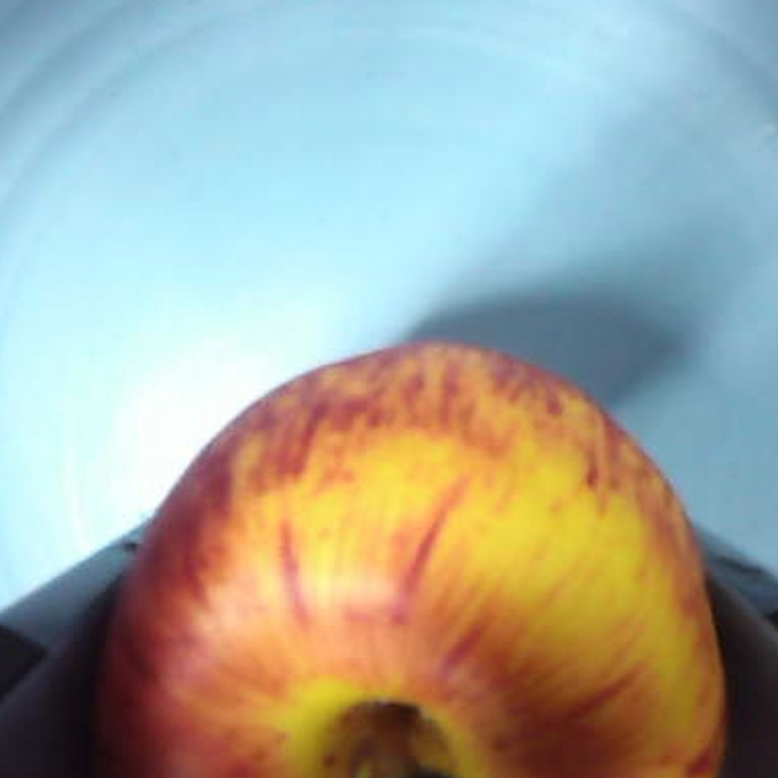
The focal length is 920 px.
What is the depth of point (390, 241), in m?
0.157
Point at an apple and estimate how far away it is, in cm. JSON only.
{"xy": [424, 567], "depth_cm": 8.0}
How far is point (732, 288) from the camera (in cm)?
15.3
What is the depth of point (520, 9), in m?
0.148
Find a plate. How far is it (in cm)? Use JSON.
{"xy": [202, 139], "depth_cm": 15.3}
